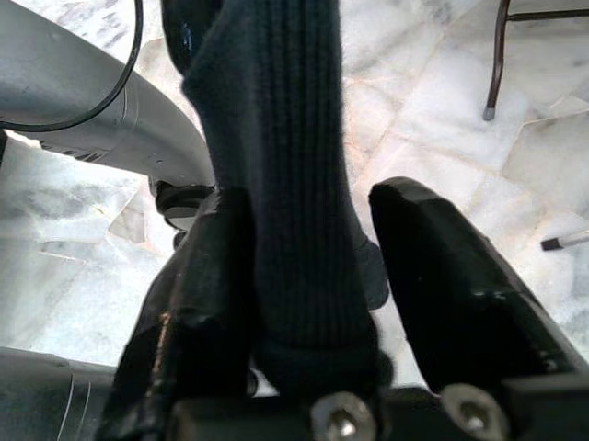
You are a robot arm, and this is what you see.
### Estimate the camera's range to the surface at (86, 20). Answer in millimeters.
1168 millimeters.

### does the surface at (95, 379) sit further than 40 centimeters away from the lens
Nope.

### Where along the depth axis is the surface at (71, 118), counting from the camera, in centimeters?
27.8 centimeters.

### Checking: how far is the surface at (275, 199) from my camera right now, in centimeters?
6.2 centimeters.

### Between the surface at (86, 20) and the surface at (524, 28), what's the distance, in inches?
52.0 inches.

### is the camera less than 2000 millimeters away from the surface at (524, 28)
Yep.

